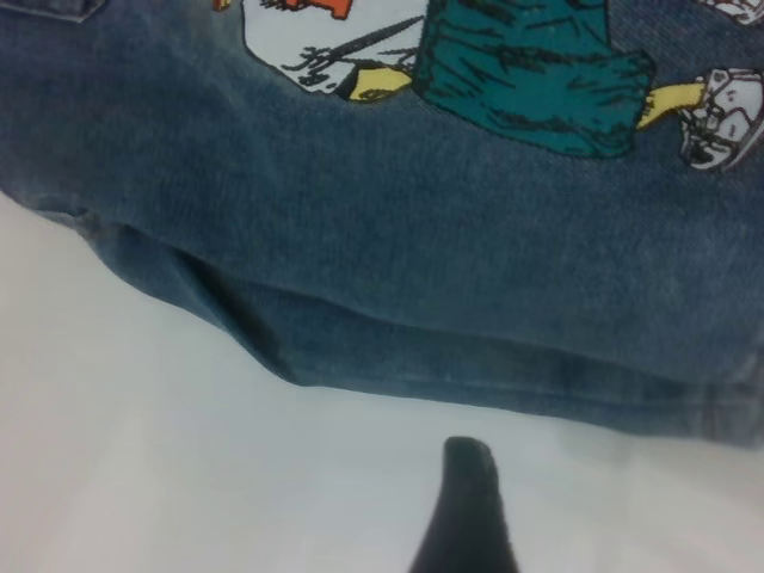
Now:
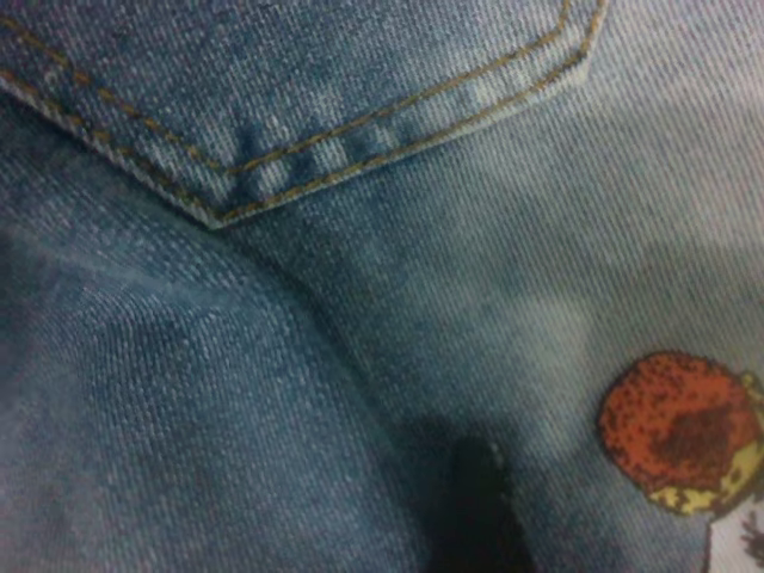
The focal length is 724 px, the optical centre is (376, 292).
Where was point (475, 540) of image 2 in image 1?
on the gripper
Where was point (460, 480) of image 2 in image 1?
on the gripper
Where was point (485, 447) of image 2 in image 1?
on the gripper
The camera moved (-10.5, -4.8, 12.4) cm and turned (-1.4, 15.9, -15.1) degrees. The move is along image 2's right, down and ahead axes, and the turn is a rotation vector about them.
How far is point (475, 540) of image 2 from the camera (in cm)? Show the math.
In image 1: it moves with the camera, so can't triangulate
Depth ≈ 9.1 cm
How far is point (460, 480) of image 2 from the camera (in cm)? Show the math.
In image 1: it moves with the camera, so can't triangulate
Depth ≈ 10.8 cm
